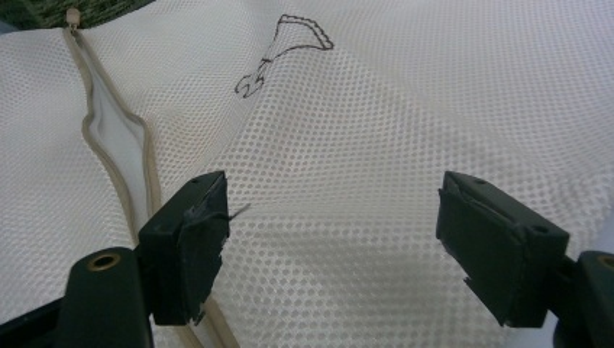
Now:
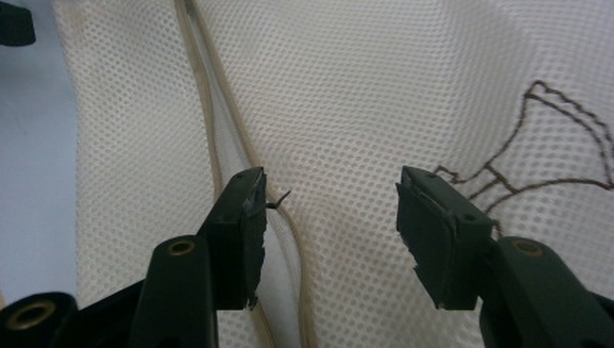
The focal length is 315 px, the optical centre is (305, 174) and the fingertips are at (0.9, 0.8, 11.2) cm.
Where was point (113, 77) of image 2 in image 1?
[13, 80]
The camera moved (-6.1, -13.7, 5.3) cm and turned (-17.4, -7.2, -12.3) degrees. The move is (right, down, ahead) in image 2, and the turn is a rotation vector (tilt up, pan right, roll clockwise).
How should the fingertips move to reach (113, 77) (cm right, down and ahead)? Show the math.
Same point in image 1: (13, 80)
Lens distortion: small
With the camera's turn undone = (13, 80) rotated by (17.4, 7.2, 12.3) degrees = (74, -85)
Shift in y = -85 - 77 = -162 px
Pixels from centre = -85 - 174 = -259 px
Depth = (focal length * move down - pixels from centre * move ahead) / shift = (315 * (-13.7) - (-259) * 5.3) / (-162) = (-4315.5 - (-1372.7)) / (-162) = -2942.8 / (-162) = 18.2 cm
Right of the camera = (x - centre x) * depth / focal length = (113 - 305) * 18.2 / 315 = -11.1 cm
Down from the camera = (y - centre y) * depth / focal length = (77 - 174) * 18.2 / 315 = -5.6 cm
Offset = (right, down, depth) - fingertips = (-11.1, -5.6, 18.2) - (0.9, 0.8, 11.2) = (-12.0, -6.4, 7.0) cm
If I closed now, would that point be between the fingertips? no
